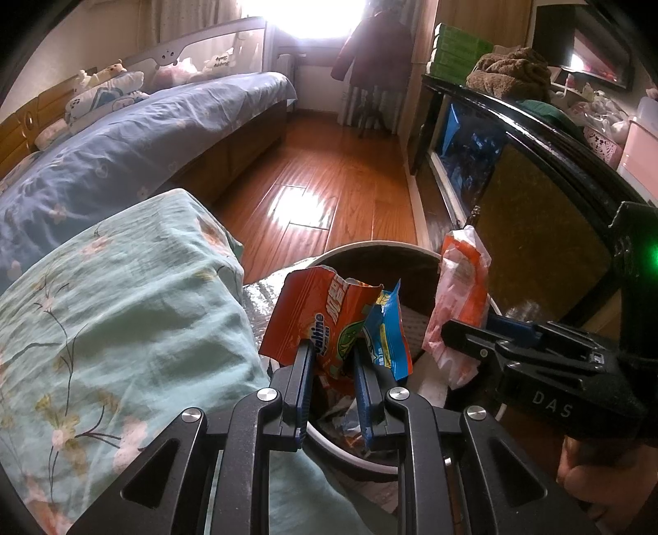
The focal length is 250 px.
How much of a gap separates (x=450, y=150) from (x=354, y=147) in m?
1.024

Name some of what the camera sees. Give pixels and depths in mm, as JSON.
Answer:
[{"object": "open trash bin", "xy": [372, 249], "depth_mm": 238}, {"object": "orange-red snack wrapper", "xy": [325, 317], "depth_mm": 105}, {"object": "small blue packet", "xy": [389, 336], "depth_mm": 117}, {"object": "bed", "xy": [136, 148], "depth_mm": 410}]

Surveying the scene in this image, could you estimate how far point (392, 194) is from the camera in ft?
4.013

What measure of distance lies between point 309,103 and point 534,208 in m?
2.341

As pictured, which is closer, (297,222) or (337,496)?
(337,496)

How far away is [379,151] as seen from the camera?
63.15 inches

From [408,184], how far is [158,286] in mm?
1370

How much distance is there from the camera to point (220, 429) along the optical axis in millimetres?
65

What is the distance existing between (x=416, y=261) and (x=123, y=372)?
266 millimetres

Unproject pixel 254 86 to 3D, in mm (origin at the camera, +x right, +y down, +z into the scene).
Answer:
(-375, -940, 905)

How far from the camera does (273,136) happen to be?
1.334 meters

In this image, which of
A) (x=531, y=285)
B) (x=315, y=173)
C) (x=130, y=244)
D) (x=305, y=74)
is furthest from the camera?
(x=305, y=74)

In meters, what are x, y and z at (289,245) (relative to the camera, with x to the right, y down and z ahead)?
(-0.157, -0.133, 0.899)

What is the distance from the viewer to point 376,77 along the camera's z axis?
55.26 inches

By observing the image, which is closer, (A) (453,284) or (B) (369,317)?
(B) (369,317)

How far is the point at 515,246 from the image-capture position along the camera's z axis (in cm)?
33.4

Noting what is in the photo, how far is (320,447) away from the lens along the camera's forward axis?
12.6 centimetres

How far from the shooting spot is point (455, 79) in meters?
0.837
